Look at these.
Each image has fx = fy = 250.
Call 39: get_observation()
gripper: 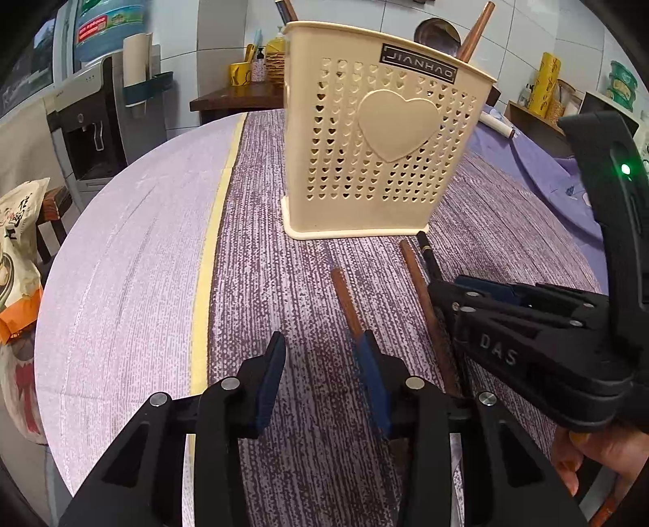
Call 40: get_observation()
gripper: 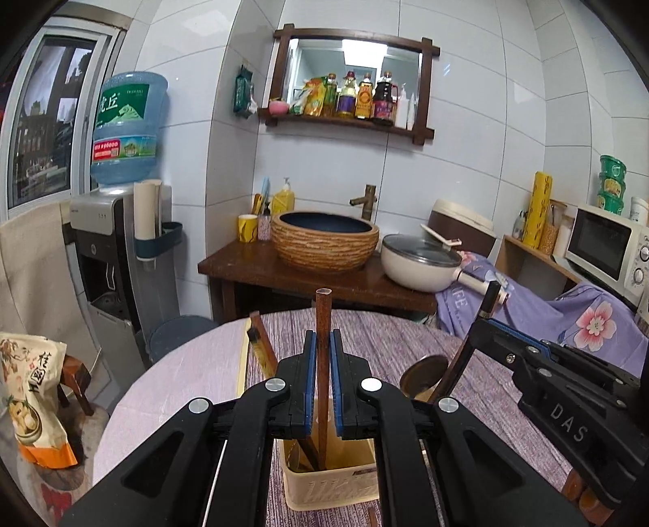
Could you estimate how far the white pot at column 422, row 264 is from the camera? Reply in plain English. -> The white pot at column 422, row 264 has a depth from the camera of 68.8 cm.
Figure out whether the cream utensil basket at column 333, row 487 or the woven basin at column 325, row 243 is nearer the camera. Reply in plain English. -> The woven basin at column 325, row 243 and the cream utensil basket at column 333, row 487 differ in depth, and the closer of them is the cream utensil basket.
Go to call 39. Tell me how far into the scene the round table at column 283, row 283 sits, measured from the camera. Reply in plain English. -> Along the camera's viewing axis, the round table at column 283, row 283 is 16.5 cm out.
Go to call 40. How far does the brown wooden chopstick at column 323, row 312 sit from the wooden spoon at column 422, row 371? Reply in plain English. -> From the wooden spoon at column 422, row 371 to the brown wooden chopstick at column 323, row 312 it is 12.2 cm.
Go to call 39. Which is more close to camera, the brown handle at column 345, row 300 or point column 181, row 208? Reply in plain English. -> When the brown handle at column 345, row 300 and point column 181, row 208 are compared by distance to the camera, the closer is the brown handle at column 345, row 300.
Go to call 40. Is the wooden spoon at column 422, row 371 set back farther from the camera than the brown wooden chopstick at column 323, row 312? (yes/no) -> yes
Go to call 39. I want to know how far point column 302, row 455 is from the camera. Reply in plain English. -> The distance between the lens and point column 302, row 455 is 9.8 cm.
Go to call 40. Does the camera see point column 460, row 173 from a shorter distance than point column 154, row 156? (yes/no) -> no
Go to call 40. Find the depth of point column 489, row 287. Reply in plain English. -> Point column 489, row 287 is at a depth of 13.0 cm.
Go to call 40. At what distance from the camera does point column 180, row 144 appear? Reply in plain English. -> Seen from the camera, point column 180, row 144 lies at a depth of 67.6 cm.
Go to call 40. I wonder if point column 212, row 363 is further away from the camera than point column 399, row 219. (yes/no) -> no
